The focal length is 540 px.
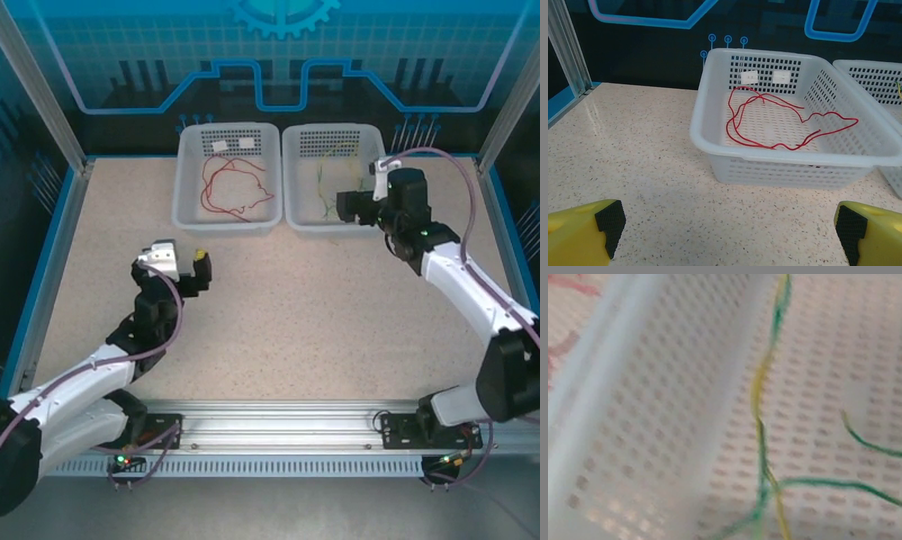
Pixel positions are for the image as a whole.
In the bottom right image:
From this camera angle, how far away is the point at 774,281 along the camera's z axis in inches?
17.66

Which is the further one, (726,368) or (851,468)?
(726,368)

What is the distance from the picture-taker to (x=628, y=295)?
0.335 metres

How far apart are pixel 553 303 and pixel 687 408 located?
200 mm

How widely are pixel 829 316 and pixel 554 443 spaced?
22.8cm

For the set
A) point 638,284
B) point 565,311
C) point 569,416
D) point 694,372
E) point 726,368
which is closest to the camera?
point 569,416

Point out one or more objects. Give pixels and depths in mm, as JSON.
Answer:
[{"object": "basket", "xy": [624, 459], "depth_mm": 320}]

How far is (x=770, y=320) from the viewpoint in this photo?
1.397 feet

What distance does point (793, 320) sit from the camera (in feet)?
1.379

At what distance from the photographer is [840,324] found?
0.407 meters

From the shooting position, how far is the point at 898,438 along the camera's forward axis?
34.4 cm

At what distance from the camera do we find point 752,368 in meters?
0.404

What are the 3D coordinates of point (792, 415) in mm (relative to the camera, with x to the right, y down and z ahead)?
(47, 6, 373)

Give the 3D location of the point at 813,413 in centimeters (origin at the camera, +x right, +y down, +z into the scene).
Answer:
(6.1, 0.5, 37.0)

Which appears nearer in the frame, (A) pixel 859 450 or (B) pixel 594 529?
(B) pixel 594 529

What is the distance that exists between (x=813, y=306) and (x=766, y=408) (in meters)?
0.100

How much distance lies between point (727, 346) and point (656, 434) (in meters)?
0.103

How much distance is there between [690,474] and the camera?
36.5cm
